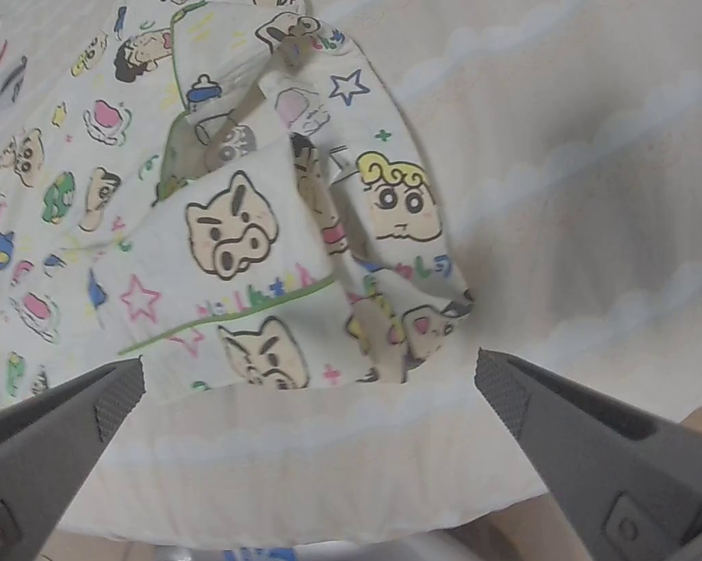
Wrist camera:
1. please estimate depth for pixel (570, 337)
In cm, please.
Roughly 15.6cm.
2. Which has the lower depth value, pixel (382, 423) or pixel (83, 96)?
Pixel (382, 423).
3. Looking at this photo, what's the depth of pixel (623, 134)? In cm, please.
Roughly 14.3cm.
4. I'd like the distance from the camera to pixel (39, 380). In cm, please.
Roughly 21.7cm.
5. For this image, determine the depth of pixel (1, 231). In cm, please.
Roughly 24.9cm.
